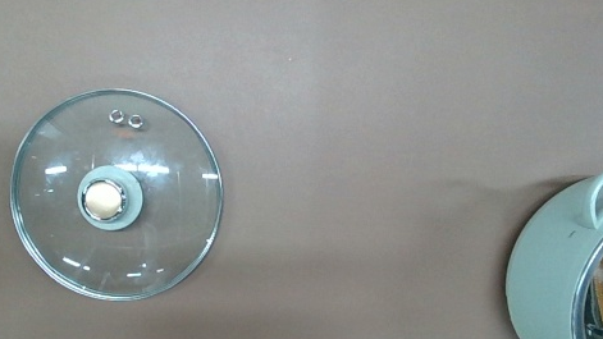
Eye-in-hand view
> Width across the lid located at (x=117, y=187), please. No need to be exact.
About 9 inches
